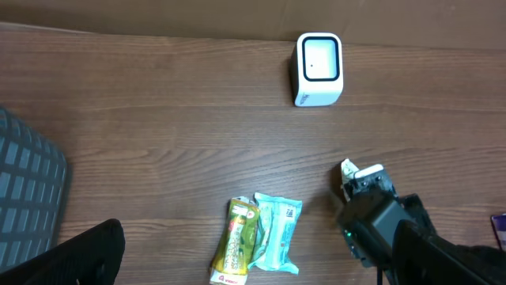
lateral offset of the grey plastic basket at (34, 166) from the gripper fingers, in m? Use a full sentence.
Relative to the jaws, the side-to-side position of the grey plastic basket at (34, 166) is 0.286 m left.

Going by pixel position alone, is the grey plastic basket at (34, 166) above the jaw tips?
Yes.

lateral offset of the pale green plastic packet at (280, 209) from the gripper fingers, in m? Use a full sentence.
Relative to the jaws, the side-to-side position of the pale green plastic packet at (280, 209) is 0.045 m right.

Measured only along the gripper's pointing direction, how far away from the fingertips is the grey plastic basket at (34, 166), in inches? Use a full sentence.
Looking down the gripper's axis, the fingertips are behind the grey plastic basket at (34, 166) by 8.3 in.

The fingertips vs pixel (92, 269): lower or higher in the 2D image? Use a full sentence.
In the 2D image, the fingertips appear higher than pixel (92, 269).

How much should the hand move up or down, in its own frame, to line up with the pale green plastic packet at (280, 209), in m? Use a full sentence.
In the end effector's frame, the vertical correction needed to align with the pale green plastic packet at (280, 209) is 0.225 m down.

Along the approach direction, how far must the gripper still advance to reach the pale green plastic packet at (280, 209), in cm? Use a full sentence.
In the pointing direction, the distance still to close between the jaws and the pale green plastic packet at (280, 209) is 27.8 cm.

